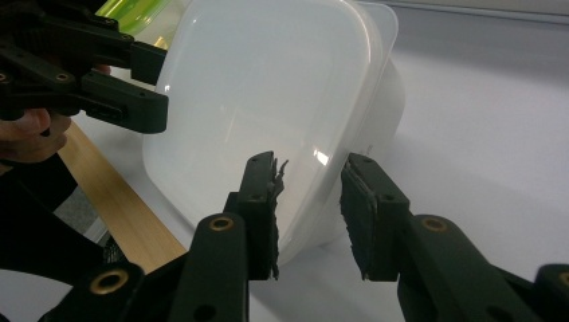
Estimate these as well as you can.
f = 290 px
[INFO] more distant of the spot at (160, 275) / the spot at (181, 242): the spot at (181, 242)
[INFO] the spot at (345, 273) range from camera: 155 mm
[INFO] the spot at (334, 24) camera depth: 102 mm
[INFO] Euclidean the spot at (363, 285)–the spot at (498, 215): 74 mm
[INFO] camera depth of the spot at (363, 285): 149 mm
